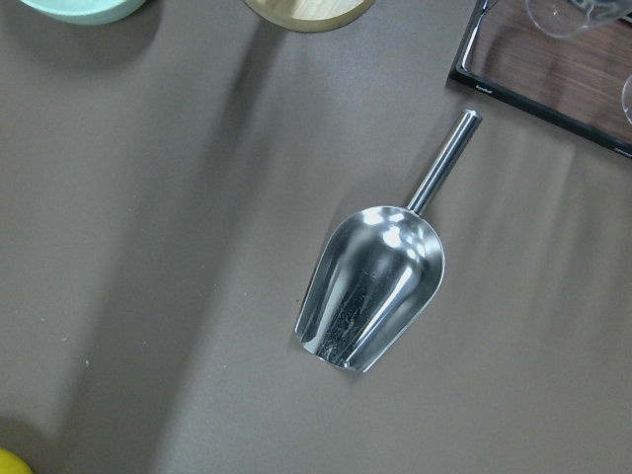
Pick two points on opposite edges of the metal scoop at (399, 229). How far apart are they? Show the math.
Real size ≈ 21.6 cm
Edge pixels: (333, 363), (449, 132)
Apparent size = √((449 − 333)² + (363 − 132)²) = 258 px
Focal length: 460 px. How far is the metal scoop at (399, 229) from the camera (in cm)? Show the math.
Depth = focal length × real size / apparent size = 460 × 21.6 / 258 = 38.5 cm
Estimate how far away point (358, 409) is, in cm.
40.1
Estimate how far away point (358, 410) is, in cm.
40.1
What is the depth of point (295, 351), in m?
0.40
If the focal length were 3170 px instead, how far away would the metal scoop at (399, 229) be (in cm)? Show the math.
Depth = focal length × real size / apparent size = 3170 × 21.6 / 258 = 265.4 cm
